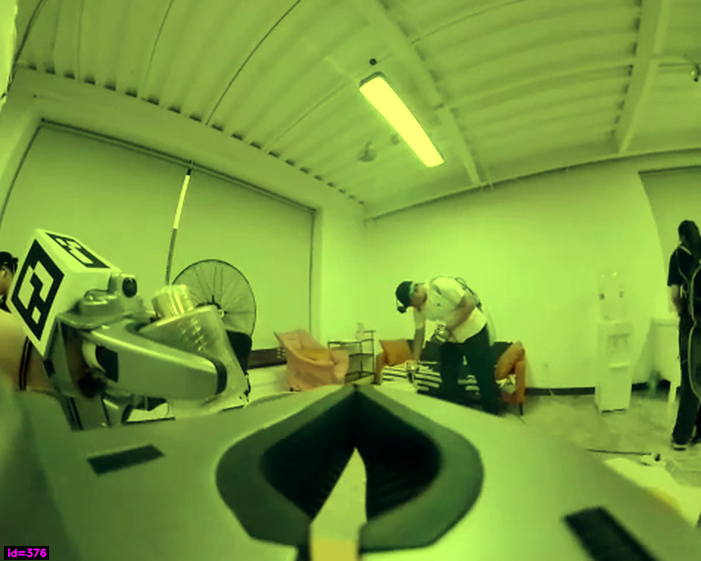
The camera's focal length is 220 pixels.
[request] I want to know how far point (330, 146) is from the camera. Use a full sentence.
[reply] The scene depth at point (330, 146) is 2.31 m.
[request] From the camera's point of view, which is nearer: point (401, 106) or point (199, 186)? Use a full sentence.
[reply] Between point (401, 106) and point (199, 186), the one that comes first in depth is point (401, 106).
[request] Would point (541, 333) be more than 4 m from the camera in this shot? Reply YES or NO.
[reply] NO.
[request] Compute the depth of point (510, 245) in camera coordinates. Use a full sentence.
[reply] In this image, the depth of point (510, 245) is roughly 2.39 m.
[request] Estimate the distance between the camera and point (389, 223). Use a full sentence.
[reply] Measured from the camera, point (389, 223) is 3.57 m away.
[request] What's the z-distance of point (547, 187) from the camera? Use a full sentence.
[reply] Looking through the camera, point (547, 187) is about 2.10 m away.
